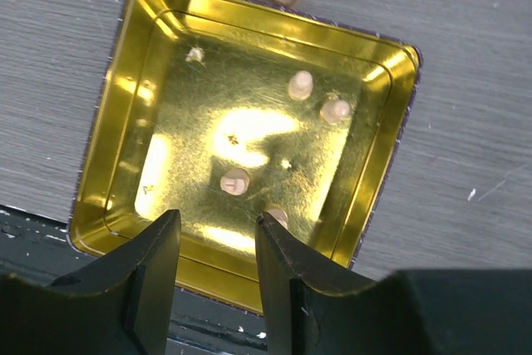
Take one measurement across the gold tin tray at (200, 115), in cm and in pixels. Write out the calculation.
True span: about 17.4 cm
Edges: (200, 292), (280, 8)
Apparent span = sqrt((280 - 200)^2 + (292 - 8)^2) = 295 px
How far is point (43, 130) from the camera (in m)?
0.266
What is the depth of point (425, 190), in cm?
23.3
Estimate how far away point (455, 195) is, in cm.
23.1
